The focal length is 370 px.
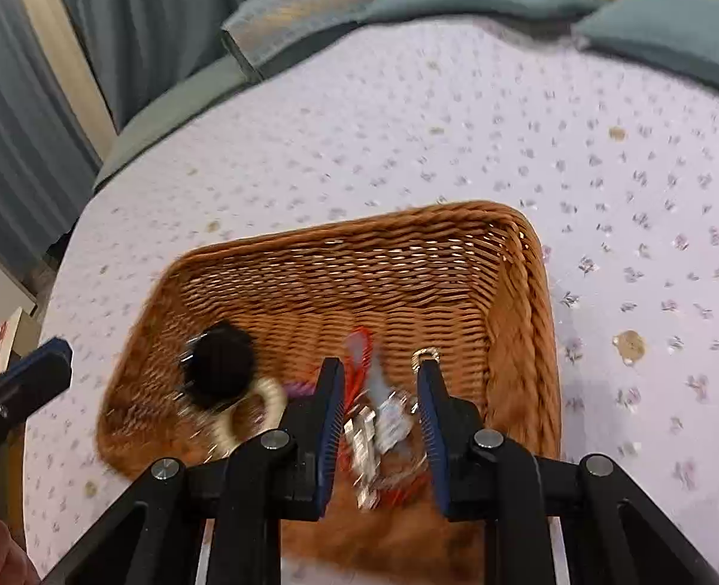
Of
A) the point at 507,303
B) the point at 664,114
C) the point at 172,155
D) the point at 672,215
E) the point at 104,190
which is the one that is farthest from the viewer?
the point at 104,190

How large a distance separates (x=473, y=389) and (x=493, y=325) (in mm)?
40

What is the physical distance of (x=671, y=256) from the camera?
19.6 cm

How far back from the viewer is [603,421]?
15.6cm

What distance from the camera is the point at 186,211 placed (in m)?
0.480

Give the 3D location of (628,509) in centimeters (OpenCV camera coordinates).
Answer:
(5.5, 4.6, 5.1)

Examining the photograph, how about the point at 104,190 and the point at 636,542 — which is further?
the point at 104,190

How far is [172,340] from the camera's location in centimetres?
27.6

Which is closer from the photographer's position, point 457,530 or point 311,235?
point 457,530

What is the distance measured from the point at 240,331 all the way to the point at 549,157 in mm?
316

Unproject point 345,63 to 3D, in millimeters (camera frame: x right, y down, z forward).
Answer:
(-36, -492, 682)

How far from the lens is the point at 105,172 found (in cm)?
106.2

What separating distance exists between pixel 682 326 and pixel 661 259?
2.41 inches

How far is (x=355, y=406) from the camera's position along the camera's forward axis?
0.192 meters

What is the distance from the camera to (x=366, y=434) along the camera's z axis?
7.13 inches

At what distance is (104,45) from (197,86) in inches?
30.10

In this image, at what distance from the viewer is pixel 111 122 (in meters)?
1.514

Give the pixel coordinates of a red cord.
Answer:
[361,356]
